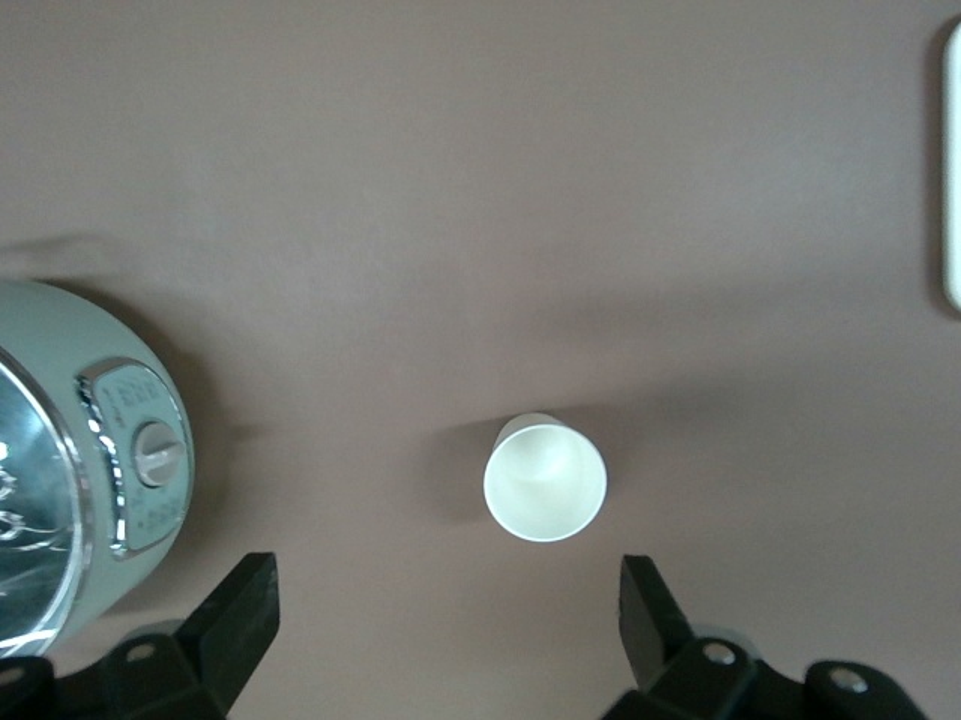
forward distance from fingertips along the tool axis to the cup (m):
0.276
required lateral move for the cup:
right
